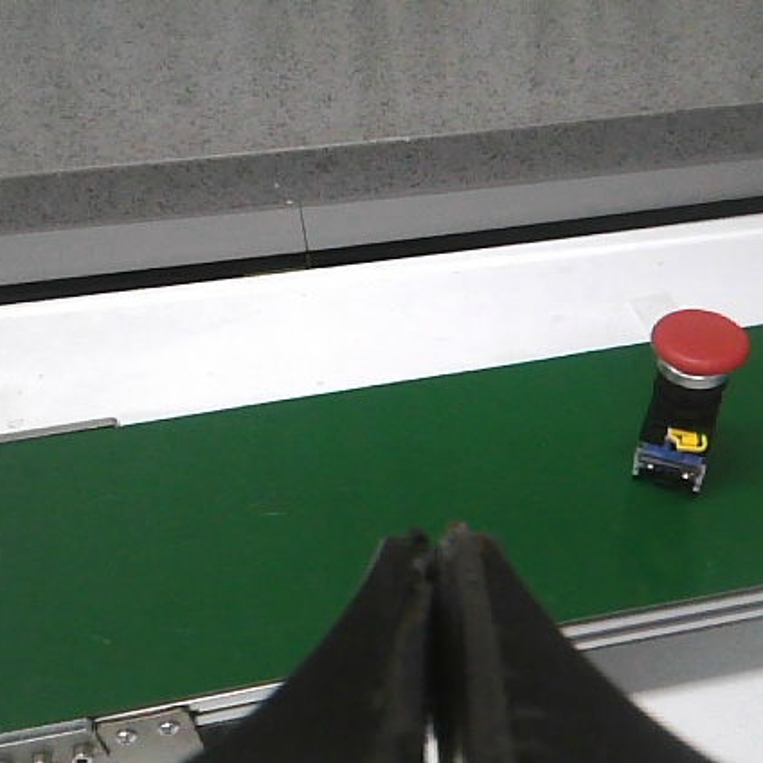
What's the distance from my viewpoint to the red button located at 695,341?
approximately 14 inches

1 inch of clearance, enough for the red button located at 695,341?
no

